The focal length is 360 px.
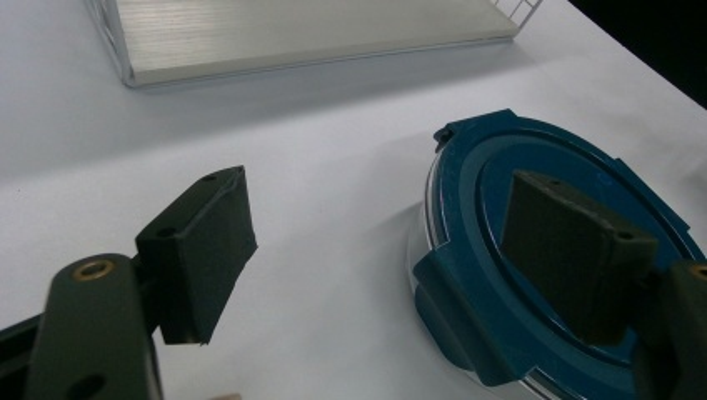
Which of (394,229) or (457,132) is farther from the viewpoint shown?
(394,229)

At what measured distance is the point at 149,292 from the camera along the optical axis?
0.070 metres

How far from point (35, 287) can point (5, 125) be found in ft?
0.287

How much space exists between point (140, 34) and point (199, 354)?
0.193 m

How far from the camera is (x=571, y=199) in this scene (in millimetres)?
86

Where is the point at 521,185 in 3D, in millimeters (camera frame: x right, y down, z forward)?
(46, -4, 100)

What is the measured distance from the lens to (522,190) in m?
0.099

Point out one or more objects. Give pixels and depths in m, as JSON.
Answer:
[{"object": "side latch", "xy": [451, 292], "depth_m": 0.131}]

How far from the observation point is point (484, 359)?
123 millimetres

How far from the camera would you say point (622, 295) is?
75 mm

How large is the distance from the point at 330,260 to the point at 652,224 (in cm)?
16.9

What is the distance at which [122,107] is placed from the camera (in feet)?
0.661

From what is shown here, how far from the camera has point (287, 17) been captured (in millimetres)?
278

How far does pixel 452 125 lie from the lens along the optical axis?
17.7 centimetres

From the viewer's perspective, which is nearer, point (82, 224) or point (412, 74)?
point (82, 224)

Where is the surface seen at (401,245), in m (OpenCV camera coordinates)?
(0.028, 0.027, 0.212)

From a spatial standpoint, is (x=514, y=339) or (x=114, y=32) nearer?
(x=514, y=339)

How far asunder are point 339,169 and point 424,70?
0.501 ft
